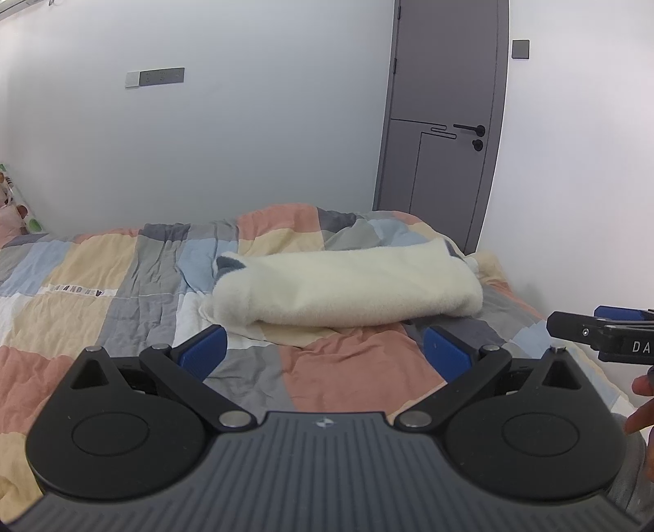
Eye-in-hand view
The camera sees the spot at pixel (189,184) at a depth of 1.66 meters.
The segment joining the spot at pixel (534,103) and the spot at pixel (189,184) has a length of 1.79 meters.
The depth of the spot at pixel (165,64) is 1.30 meters.
